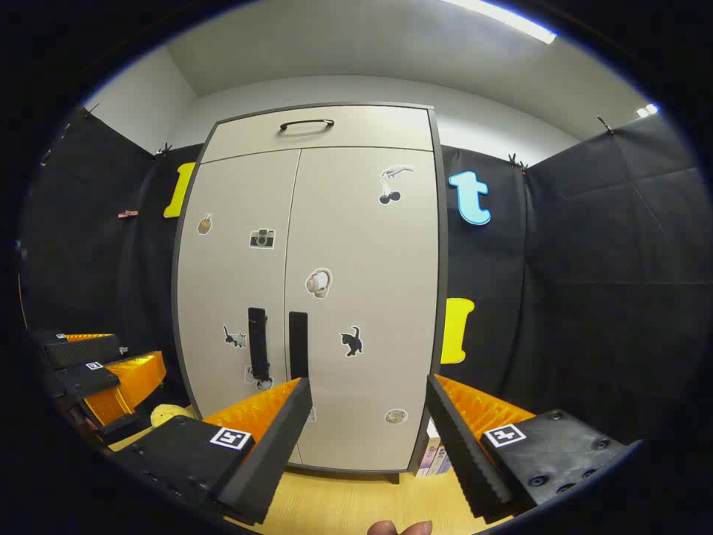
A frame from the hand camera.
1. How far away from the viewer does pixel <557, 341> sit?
about 55.0 centimeters
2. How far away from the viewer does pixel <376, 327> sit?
about 36.9 centimeters
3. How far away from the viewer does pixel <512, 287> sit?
about 86.2 centimeters
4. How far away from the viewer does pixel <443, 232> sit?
about 37.4 centimeters
